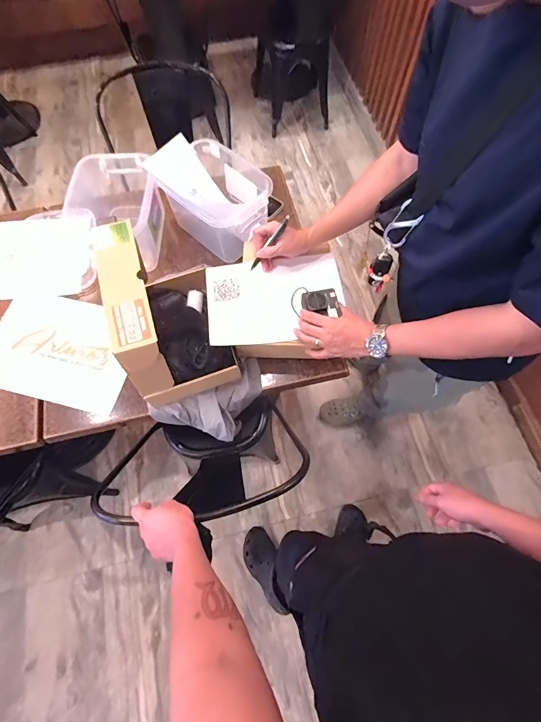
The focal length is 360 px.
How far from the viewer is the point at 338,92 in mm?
2033

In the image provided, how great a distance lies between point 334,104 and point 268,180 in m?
1.55

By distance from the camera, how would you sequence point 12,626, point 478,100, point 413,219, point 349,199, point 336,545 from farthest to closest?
point 12,626 → point 349,199 → point 336,545 → point 413,219 → point 478,100

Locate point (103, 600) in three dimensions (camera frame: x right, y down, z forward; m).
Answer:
(-0.561, 0.805, 1.195)

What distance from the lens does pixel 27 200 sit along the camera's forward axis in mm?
1806

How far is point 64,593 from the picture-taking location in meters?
1.20

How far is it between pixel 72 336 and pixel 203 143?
1.852 feet

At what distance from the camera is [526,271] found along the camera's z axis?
417 millimetres

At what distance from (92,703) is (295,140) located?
2.54 m

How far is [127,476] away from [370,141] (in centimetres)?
206.6

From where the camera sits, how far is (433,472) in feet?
4.40

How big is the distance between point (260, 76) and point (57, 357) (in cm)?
198.4

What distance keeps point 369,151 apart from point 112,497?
2066 millimetres

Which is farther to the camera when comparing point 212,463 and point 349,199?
point 212,463

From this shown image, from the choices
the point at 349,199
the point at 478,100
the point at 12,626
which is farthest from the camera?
the point at 12,626

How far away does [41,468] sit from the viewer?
1022mm

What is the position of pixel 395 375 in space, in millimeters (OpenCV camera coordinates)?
(298, 35, 850)

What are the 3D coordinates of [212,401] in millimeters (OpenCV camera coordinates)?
(-127, 87, 772)

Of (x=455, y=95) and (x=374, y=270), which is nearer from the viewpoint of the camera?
(x=455, y=95)

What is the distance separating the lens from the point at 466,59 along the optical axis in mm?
433

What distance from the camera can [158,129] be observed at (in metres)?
1.84

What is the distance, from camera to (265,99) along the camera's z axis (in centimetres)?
210.9

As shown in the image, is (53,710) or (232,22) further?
(232,22)
